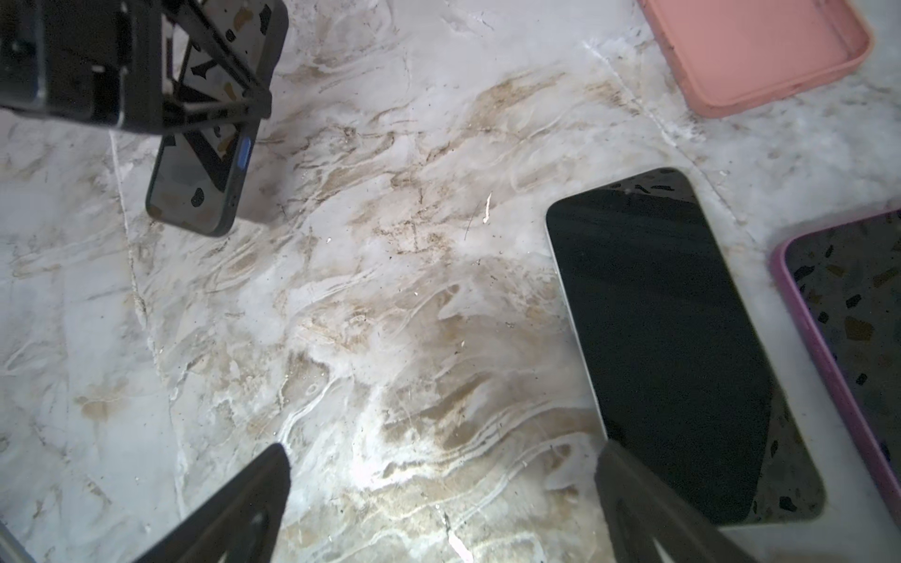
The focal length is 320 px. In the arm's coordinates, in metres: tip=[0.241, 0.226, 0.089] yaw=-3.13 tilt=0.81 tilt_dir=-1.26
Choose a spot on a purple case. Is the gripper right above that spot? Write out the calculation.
Purple case: pixel (802, 317)
Spot straight below the gripper: (485, 427)
Error right in the picture ~ 0.137 m
Error up in the picture ~ 0.043 m
Picture right, in the arm's axes = (cos(yaw), sin(yaw)) = (cos(-3.13), sin(-3.13)) = (-1.000, -0.012)
Picture up, in the arm's axes = (-sin(yaw), cos(yaw)) = (0.012, -1.000)
Move = error right * picture right + error up * picture up = 0.137 * (-1.000, -0.012) + 0.043 * (0.012, -1.000) = (-0.136, -0.045) m
Goal = tip + move = (0.241, 0.226) + (-0.136, -0.045) = (0.105, 0.181) m
Distance to move = sqrt((-0.136)**2 + (-0.045)**2) = 0.143 m
Lined up (within 0.02 m)? 0.143 >= 0.02, so no
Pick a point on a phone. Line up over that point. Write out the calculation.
Phone: pixel (692, 407)
Spot straight below the gripper: (485, 427)
Error right in the picture ~ 0.090 m
Error up in the picture ~ 0.011 m
Picture right, in the arm's axes = (cos(yaw), sin(yaw)) = (cos(-3.13), sin(-3.13)) = (-1.000, -0.012)
Picture up, in the arm's axes = (-sin(yaw), cos(yaw)) = (0.012, -1.000)
Move = error right * picture right + error up * picture up = 0.090 * (-1.000, -0.012) + 0.011 * (0.012, -1.000) = (-0.090, -0.012) m
Goal = tip + move = (0.241, 0.226) + (-0.090, -0.012) = (0.151, 0.214) m
Distance to move = sqrt((-0.090)**2 + (-0.012)**2) = 0.091 m
Already lined up (within 0.02 m)? 0.091 >= 0.02, so no
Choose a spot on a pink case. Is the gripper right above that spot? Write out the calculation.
Pink case: pixel (746, 53)
Spot straight below the gripper: (485, 427)
Error right in the picture ~ 0.146 m
Error up in the picture ~ 0.173 m
Picture right, in the arm's axes = (cos(yaw), sin(yaw)) = (cos(-3.13), sin(-3.13)) = (-1.000, -0.012)
Picture up, in the arm's axes = (-sin(yaw), cos(yaw)) = (0.012, -1.000)
Move = error right * picture right + error up * picture up = 0.146 * (-1.000, -0.012) + 0.173 * (0.012, -1.000) = (-0.144, -0.175) m
Goal = tip + move = (0.241, 0.226) + (-0.144, -0.175) = (0.097, 0.051) m
Distance to move = sqrt((-0.144)**2 + (-0.175)**2) = 0.227 m
Lined up (within 0.02 m)? 0.227 >= 0.02, so no
